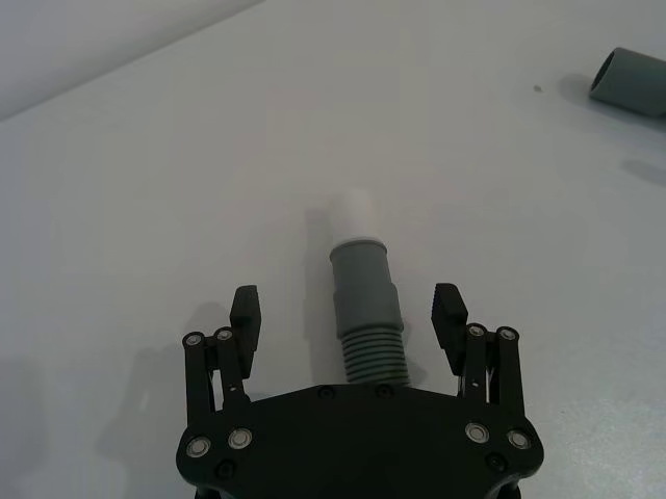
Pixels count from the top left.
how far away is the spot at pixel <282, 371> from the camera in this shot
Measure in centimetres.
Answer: I'd say 17.5 cm.
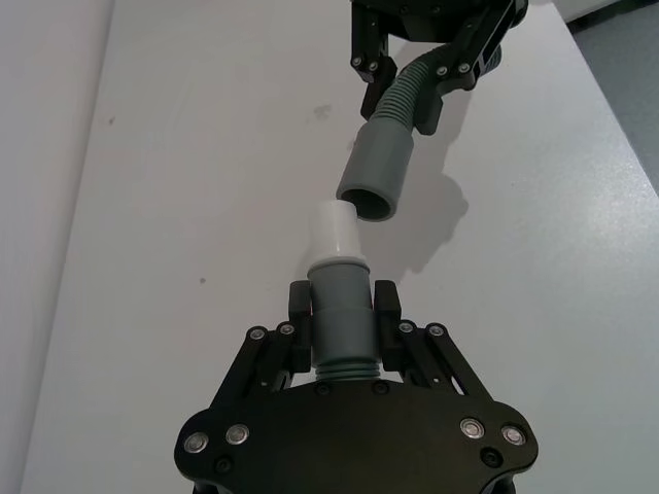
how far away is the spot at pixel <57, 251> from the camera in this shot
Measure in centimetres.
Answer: I'd say 41.4 cm.
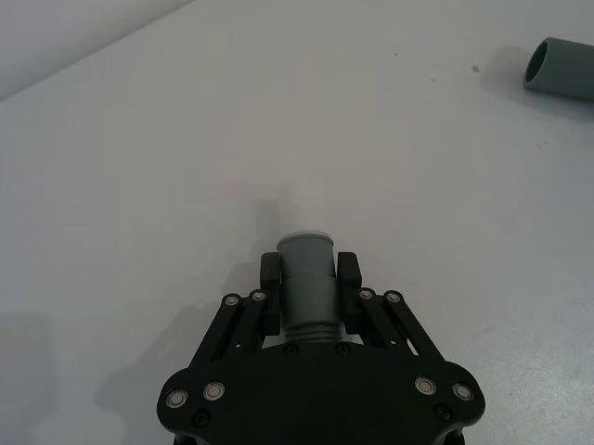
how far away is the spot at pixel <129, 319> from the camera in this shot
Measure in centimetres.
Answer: I'd say 16.6 cm.
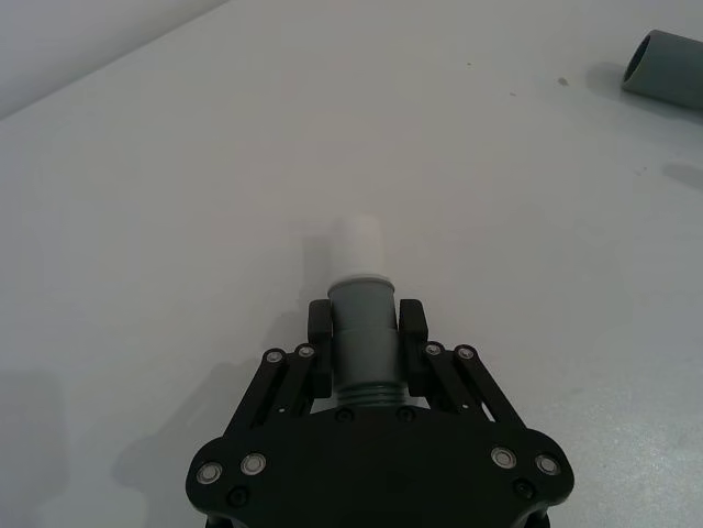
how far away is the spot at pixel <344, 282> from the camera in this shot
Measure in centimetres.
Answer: I'd say 16.8 cm.
